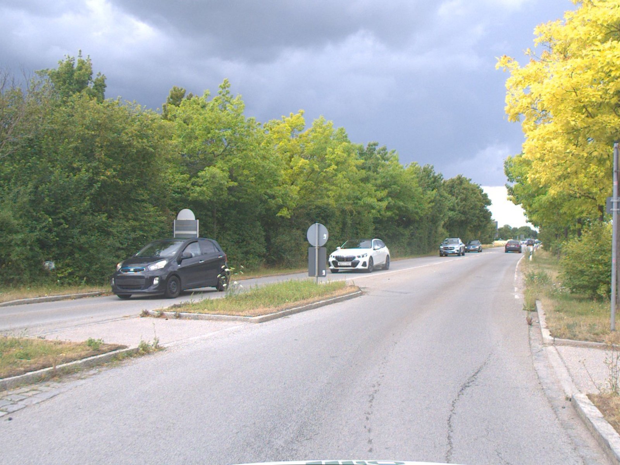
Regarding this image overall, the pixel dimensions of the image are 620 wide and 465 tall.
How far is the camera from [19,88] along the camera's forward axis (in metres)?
19.2

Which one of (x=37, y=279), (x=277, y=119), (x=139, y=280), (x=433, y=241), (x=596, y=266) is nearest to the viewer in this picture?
(x=596, y=266)

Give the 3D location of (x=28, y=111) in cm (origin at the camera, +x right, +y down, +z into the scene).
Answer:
(-858, -353, 1920)

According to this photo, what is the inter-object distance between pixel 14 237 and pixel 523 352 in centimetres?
1280

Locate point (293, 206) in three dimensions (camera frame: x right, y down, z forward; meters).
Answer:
(-0.85, -1.28, 32.62)

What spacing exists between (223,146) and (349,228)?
14875mm

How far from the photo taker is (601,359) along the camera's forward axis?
7.39 m

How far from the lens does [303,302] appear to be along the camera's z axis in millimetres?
12683

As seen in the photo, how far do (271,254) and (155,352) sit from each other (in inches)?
1057

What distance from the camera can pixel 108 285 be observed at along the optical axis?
16854mm

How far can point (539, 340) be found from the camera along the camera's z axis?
28.7 feet

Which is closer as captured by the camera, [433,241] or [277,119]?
[277,119]

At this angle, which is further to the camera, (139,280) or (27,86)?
(27,86)

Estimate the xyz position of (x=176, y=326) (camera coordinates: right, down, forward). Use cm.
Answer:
(-209, 140, 982)

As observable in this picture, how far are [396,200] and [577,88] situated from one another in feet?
135

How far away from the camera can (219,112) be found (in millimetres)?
25286

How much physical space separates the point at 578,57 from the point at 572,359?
4.50 m

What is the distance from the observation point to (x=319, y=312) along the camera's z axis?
38.3ft

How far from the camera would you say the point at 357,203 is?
41.9 metres

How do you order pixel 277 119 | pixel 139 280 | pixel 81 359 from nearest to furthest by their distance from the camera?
pixel 81 359
pixel 139 280
pixel 277 119

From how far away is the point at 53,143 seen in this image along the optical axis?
1939 cm

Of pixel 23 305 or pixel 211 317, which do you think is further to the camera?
pixel 23 305

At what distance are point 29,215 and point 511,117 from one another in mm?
12712
